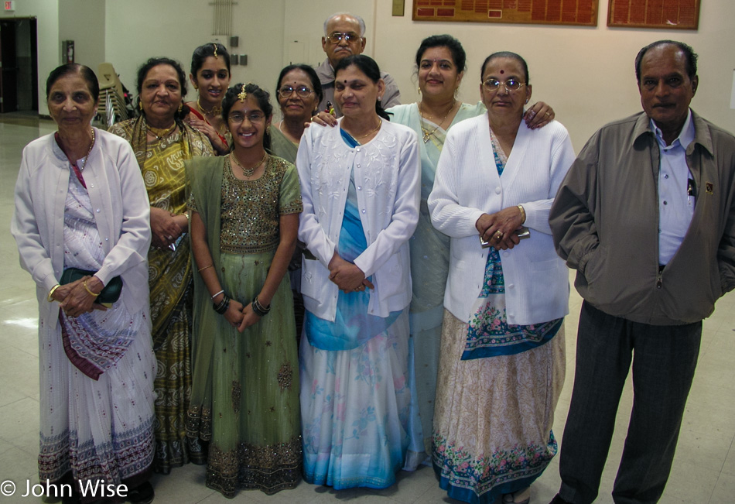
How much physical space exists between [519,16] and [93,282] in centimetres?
615

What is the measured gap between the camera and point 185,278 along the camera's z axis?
268 cm

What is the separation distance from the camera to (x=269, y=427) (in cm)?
257

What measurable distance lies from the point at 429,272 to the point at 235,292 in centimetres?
81

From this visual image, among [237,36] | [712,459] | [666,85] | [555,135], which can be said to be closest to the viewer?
[666,85]

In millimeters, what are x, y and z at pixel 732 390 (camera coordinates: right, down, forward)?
(2088, 793, 3709)

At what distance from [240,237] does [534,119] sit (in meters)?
1.20

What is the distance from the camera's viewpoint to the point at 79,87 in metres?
2.27

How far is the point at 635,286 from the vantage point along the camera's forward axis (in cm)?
207

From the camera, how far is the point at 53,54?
13.7 meters

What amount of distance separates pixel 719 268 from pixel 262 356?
166 centimetres

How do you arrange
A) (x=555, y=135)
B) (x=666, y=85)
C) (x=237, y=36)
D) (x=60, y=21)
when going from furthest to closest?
(x=60, y=21) > (x=237, y=36) > (x=555, y=135) > (x=666, y=85)

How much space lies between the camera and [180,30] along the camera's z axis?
980 centimetres

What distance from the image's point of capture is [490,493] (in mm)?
2521

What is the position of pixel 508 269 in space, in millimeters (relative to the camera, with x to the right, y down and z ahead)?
(525, 63, 2410)

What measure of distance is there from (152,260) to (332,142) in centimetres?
87

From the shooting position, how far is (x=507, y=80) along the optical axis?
2373 millimetres

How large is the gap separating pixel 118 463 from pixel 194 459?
0.38m

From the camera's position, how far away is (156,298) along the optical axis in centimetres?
264

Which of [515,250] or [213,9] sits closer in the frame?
[515,250]

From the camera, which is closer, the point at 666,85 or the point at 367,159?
the point at 666,85

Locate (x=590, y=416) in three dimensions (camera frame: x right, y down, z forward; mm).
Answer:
(800, 590, 2322)
